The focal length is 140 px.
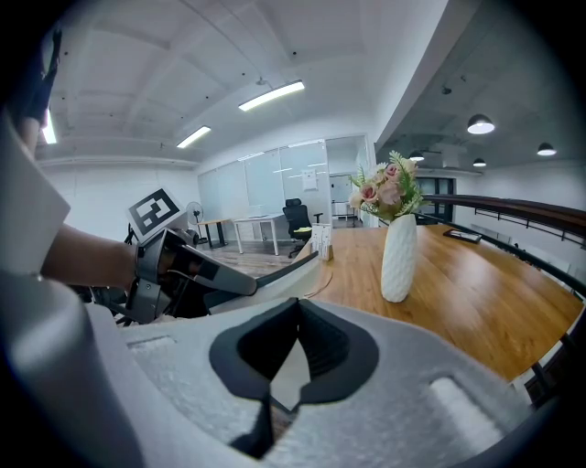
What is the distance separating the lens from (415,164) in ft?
0.644

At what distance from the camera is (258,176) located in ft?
11.338

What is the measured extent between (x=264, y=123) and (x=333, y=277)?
13.186 feet

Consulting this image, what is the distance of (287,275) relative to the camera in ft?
0.666

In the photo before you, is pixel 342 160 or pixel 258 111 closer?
pixel 258 111

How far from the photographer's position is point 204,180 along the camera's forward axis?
4051 mm

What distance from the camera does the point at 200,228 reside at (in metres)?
4.299

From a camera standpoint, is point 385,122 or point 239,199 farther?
point 239,199

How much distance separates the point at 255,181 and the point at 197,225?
8.581 feet

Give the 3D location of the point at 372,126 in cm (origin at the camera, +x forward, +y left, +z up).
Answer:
(241.8, -170.6, 233.5)

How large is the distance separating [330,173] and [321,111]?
1.627m

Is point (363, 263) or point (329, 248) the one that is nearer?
point (363, 263)

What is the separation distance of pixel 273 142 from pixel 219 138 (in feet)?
5.969

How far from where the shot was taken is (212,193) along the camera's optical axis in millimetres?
4030

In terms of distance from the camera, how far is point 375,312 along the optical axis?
256mm

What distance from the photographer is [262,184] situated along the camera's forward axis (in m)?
3.465

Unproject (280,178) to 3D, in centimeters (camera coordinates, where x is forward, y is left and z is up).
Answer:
(330.4, 37.0, 130.6)
